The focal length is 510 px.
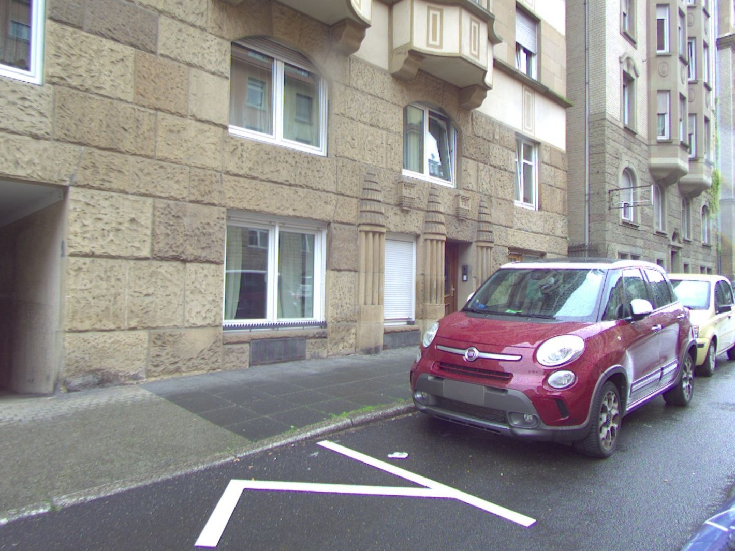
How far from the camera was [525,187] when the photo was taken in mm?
13885

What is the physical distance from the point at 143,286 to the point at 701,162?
2465 cm

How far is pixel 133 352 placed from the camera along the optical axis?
603cm

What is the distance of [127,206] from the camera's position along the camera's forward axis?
598 centimetres

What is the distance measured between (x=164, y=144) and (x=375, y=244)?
401cm

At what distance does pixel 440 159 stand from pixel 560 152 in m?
4.87

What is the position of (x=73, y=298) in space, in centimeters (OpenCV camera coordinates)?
(-334, 26, 552)

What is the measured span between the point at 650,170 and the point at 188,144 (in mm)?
19152

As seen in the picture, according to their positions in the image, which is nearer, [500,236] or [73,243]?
[73,243]

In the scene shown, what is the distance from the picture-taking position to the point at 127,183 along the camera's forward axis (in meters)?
5.97

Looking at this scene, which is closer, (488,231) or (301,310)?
(301,310)

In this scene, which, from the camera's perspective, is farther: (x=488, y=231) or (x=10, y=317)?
(x=488, y=231)

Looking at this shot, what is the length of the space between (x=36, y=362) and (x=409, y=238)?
672 cm

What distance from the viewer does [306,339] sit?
8.08 m

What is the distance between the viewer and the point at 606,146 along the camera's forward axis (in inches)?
692

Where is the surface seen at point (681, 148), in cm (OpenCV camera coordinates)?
(1172, -461, 2074)

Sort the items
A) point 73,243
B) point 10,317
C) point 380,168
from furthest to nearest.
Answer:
1. point 380,168
2. point 10,317
3. point 73,243

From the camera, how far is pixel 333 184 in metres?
8.49

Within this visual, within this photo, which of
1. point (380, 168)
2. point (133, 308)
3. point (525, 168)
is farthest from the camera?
point (525, 168)

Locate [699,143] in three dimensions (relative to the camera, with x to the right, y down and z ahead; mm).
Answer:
(14061, -5446, 23683)

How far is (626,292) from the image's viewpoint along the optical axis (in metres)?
5.27

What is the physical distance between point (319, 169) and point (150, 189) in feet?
9.50

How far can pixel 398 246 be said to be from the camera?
10.0 metres
